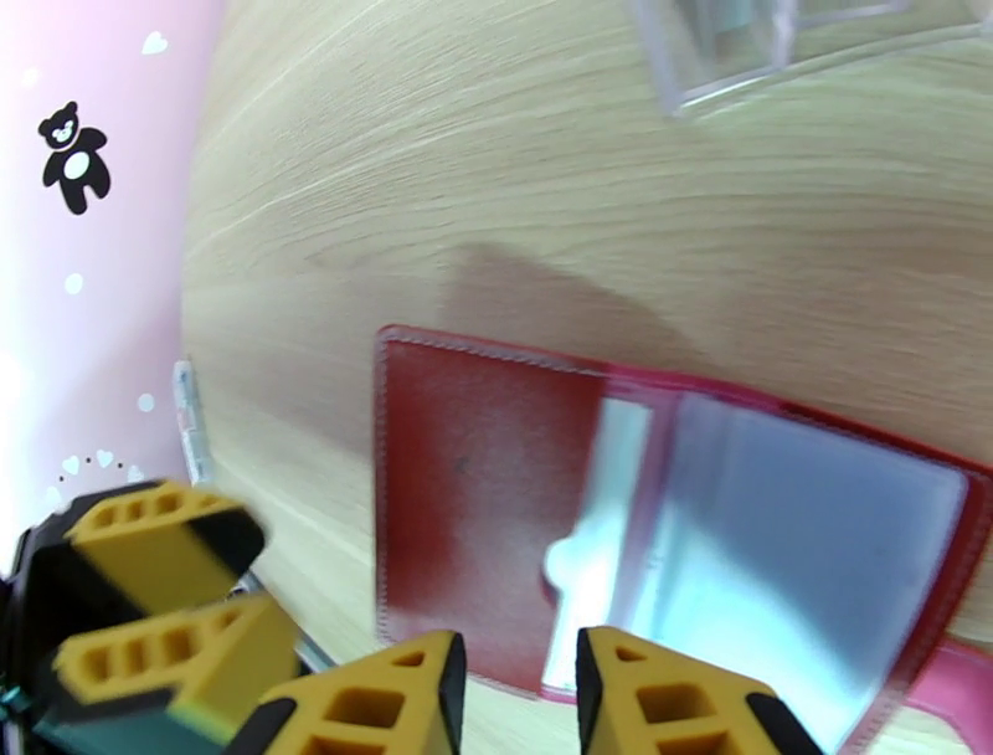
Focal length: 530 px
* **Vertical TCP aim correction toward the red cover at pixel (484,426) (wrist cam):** up
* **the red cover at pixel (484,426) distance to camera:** 13 cm
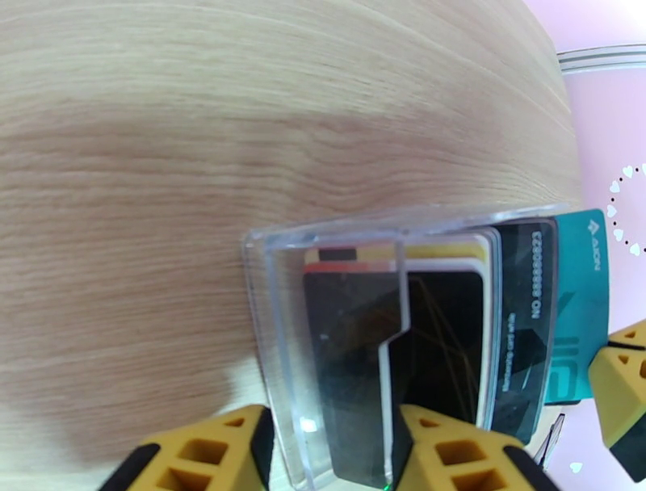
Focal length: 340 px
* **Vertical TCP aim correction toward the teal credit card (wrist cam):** up
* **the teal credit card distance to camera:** 10 cm
